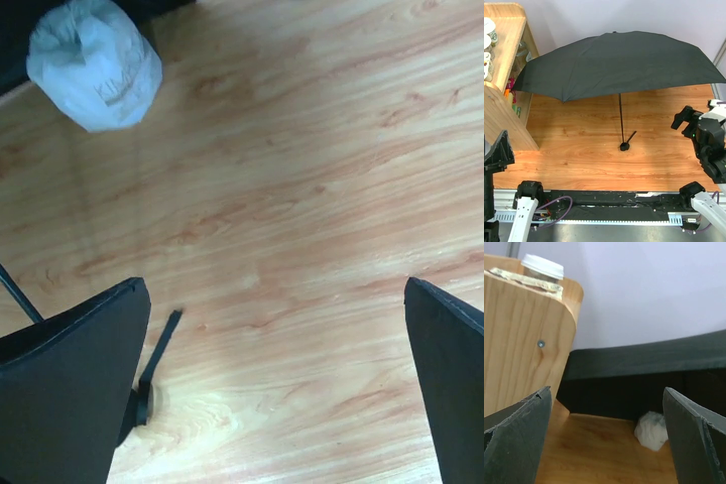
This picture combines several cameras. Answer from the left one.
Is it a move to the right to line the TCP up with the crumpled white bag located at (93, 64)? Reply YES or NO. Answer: NO
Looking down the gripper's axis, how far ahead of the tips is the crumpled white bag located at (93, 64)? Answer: about 349mm
